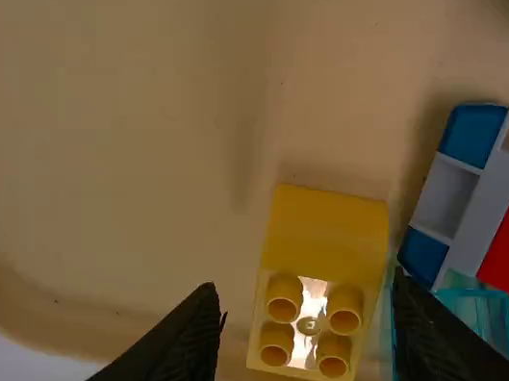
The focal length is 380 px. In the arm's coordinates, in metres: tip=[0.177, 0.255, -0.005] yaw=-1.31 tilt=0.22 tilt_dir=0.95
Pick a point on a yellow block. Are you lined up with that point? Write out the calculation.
Yellow block: pixel (327, 233)
Spot straight below the gripper: (308, 291)
Gap right in the image: about 0.005 m
Gap up in the image: about 0.014 m
Image right, in the arm's axes = (cos(yaw), sin(yaw)) = (cos(-1.31), sin(-1.31)) = (0.258, -0.966)
Image up, in the arm's axes = (-sin(yaw), cos(yaw)) = (0.966, 0.258)
Move = gap right * image right + gap up * image up = 0.005 * (0.258, -0.966) + 0.014 * (0.966, 0.258) = (0.015, -0.001) m
Target = tip + move = (0.177, 0.255) + (0.015, -0.001) = (0.192, 0.254) m
Distance to move = sqrt(0.015^2 + (-0.001)^2) = 0.015 m
Lined up (within 0.02 m)? 0.015 < 0.02, so yes
